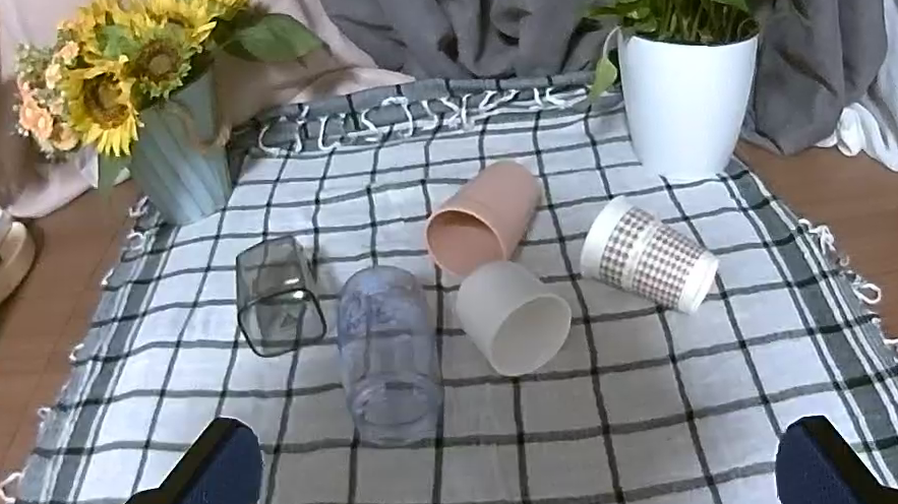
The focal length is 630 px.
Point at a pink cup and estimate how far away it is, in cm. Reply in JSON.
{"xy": [505, 210], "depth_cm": 51.8}
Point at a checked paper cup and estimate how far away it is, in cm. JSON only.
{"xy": [630, 247], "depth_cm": 46.9}
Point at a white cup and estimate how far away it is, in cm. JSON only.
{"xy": [511, 316], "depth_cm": 41.7}
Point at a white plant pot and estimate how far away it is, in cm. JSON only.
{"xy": [686, 96], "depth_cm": 55.7}
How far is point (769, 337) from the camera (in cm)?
45.2
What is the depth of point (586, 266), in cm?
49.4
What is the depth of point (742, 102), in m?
0.582
